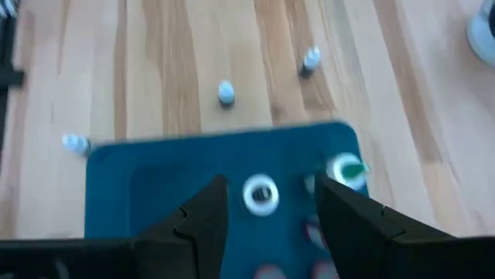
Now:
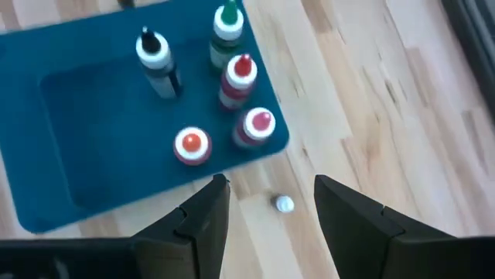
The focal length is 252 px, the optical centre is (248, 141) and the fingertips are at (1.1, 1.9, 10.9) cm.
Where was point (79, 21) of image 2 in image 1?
[180, 140]
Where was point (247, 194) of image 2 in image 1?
out of view
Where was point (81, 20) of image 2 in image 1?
[182, 140]
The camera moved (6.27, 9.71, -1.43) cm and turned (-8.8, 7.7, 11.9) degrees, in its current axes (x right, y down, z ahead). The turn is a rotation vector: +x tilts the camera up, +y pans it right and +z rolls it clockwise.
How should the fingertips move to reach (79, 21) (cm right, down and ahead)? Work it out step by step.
Match in image 1: (180, 140)
Lens distortion: small
Corrected for the turn = (180, 140) rotated by (8.8, -7.7, -11.9) degrees = (139, 119)
Shift in y = 119 - 21 = 98 px
Pixels from centre = 119 - 141 = -22 px
Depth = (focal length · move down - pixels from centre · move ahead) / shift = (252 · 9.71 - (-22) · (-1.43)) / 98 = (2446.92 - 31.46) / 98 = 2415.46 / 98 = 24.6 cm
Right of the camera ≈ -16.7 cm
Down from the camera ≈ -11.9 cm
From the fingertips = (right, down, depth) - fingertips = (-16.7, -11.9, 24.6) - (1.1, 1.9, 10.9) = (-17.8, -13.8, 13.7) cm
Between the fingers? no
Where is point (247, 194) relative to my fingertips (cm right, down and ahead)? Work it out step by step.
Match in image 1: out of view, so can't triangulate
Depth ≈ 30.7 cm
Right of the camera = (x - centre x) · depth / focal length = (247 - 248) · 30.7 / 252 = -0.1 cm
Down from the camera = (y - centre y) · depth / focal length = (194 - 141) · 30.7 / 252 = 6.5 cm
From the fingertips = (right, down, depth) - fingertips = (-0.1, 6.5, 30.7) - (1.1, 1.9, 10.9) = (-1.2, 4.6, 19.8) cm
Between the fingers? no
